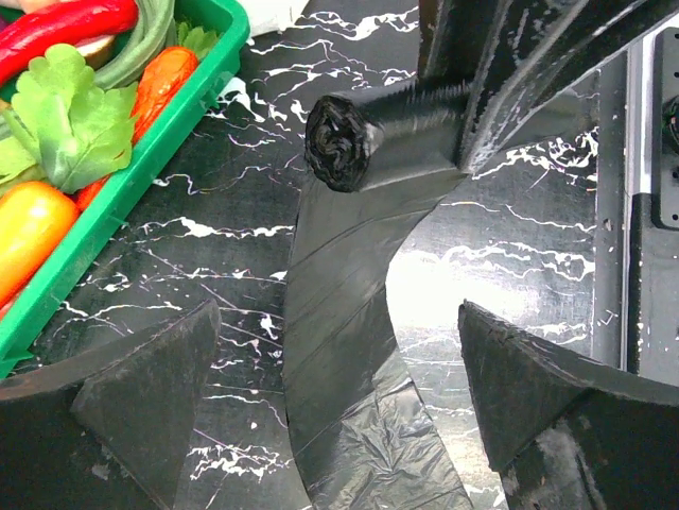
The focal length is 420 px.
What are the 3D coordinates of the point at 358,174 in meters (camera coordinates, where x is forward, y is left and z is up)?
(0.113, -0.005, 0.023)

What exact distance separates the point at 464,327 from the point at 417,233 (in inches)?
9.23

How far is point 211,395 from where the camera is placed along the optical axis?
0.336 m

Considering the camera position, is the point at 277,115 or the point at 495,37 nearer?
the point at 495,37

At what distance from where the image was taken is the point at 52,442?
6.4 centimetres

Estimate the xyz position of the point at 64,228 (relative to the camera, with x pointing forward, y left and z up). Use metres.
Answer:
(0.280, 0.189, 0.020)

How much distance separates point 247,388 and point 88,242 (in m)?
0.167

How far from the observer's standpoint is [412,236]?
1.199ft

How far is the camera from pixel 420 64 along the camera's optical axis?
0.429 feet

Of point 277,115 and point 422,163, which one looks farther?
point 277,115

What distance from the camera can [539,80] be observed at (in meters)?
0.122

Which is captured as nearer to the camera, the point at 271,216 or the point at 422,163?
the point at 422,163

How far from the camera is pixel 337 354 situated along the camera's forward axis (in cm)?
34.7

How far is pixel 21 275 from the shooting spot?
273mm

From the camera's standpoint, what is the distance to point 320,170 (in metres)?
0.125

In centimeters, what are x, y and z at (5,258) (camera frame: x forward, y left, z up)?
(26.5, 21.7, 0.0)

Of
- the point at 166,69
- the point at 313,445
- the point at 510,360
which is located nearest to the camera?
the point at 510,360

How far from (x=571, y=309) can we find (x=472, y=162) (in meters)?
0.289

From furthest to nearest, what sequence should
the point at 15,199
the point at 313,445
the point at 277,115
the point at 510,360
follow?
the point at 277,115 > the point at 313,445 > the point at 15,199 > the point at 510,360

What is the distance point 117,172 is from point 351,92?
237 millimetres

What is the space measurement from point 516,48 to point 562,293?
0.324 metres

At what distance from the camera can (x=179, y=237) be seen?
0.348m

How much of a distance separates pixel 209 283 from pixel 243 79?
184mm
